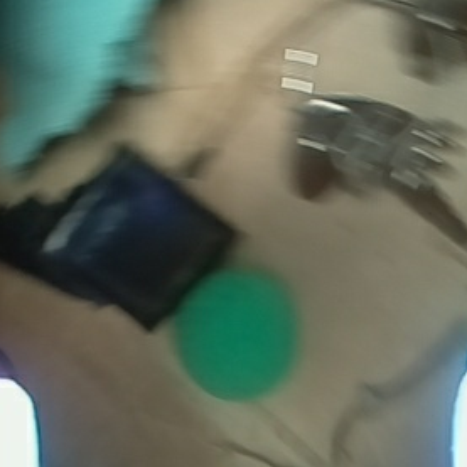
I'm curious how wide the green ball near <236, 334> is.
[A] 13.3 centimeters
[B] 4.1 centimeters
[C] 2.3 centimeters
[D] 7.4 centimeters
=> B
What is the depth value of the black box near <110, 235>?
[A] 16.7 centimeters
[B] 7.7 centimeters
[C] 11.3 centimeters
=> A
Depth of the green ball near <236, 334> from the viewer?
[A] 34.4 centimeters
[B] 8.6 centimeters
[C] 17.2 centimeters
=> C
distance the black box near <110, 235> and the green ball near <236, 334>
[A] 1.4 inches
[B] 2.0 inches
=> B
